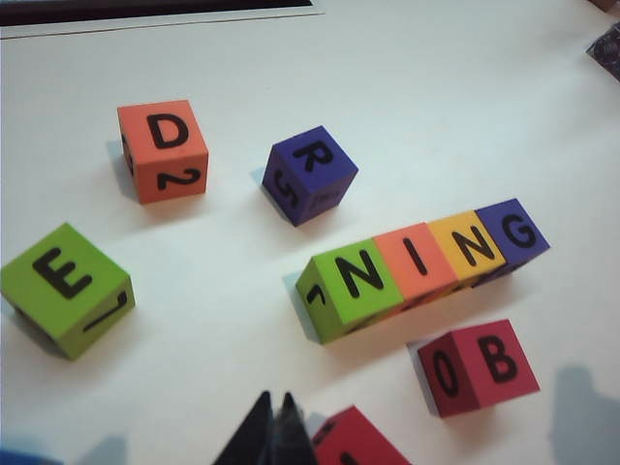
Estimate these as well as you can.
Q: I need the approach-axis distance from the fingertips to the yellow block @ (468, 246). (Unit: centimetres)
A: 22.8 centimetres
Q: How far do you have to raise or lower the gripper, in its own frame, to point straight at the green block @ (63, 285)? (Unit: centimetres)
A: down by 6.4 centimetres
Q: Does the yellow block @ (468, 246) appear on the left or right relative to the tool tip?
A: right
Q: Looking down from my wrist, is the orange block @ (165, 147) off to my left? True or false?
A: true
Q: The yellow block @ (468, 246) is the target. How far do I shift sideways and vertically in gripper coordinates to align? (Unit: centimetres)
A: right by 12.2 centimetres, down by 9.4 centimetres
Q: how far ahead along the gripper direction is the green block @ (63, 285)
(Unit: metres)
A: 0.134 metres
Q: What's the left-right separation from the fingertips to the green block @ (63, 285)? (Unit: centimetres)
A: left by 13.3 centimetres
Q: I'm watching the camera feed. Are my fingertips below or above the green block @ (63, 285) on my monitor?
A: below
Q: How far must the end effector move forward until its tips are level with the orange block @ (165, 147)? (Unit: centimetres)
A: 23.1 centimetres
